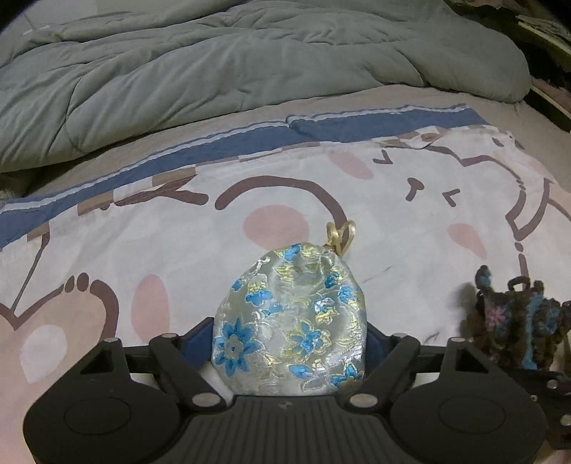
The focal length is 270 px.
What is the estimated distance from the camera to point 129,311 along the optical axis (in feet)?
0.491

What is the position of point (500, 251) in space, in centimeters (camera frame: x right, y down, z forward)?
(19.6, -0.9, 18.5)

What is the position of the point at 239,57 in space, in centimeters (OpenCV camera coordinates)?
(-6.8, -30.3, 30.9)

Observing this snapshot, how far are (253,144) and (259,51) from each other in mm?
214

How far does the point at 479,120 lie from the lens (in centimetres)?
34.4

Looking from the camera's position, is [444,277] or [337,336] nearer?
[337,336]

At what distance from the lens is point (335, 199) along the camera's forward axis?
0.204 metres

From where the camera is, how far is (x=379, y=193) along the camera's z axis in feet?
0.696

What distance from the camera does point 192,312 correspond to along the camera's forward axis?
153mm

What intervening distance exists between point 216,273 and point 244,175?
93mm

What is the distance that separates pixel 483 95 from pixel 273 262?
0.791 m

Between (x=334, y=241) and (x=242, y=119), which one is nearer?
(x=334, y=241)

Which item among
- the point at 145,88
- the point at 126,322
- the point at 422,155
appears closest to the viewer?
the point at 126,322

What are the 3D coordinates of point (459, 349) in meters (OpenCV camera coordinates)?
(0.064, 0.033, 0.079)

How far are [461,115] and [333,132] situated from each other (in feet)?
0.963

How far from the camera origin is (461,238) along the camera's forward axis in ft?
0.624

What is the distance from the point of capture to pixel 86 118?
0.826 ft

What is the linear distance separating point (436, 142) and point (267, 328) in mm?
298

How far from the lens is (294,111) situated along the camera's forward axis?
33.0 cm

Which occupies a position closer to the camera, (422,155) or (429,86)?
(422,155)

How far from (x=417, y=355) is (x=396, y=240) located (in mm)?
117

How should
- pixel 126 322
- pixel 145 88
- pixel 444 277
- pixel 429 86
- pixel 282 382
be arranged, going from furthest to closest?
pixel 429 86 → pixel 145 88 → pixel 444 277 → pixel 126 322 → pixel 282 382

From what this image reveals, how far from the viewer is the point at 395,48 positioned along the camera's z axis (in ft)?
1.224
